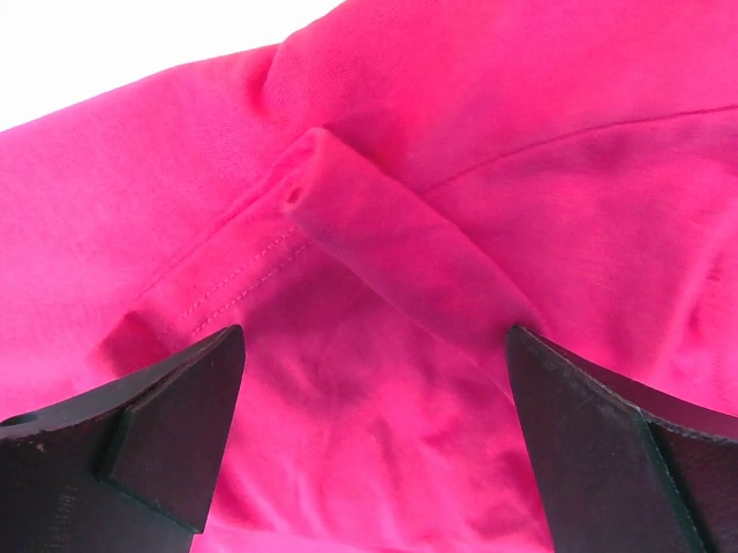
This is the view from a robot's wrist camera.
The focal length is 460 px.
> In this image, how far are the gripper's fingertips from the pink-red t-shirt at (411, 179)?
52 mm
